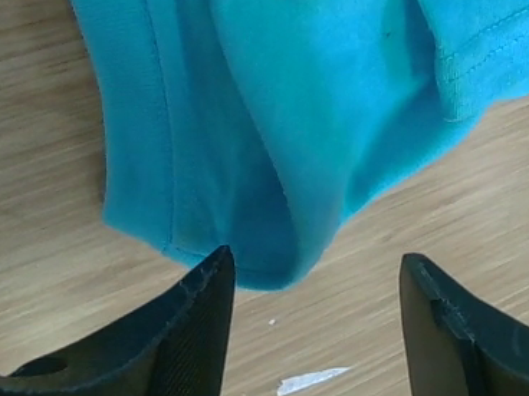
The small white scrap at (292, 385) is the target; the vertical direction the turquoise shirt at (305, 15) needs to travel in the image is down.
Pushing the turquoise shirt at (305, 15) to the small white scrap at (292, 385) moves it, in depth from the camera, farther
The correct sideways move for the gripper to line up with the small white scrap at (292, 385) is to the left.
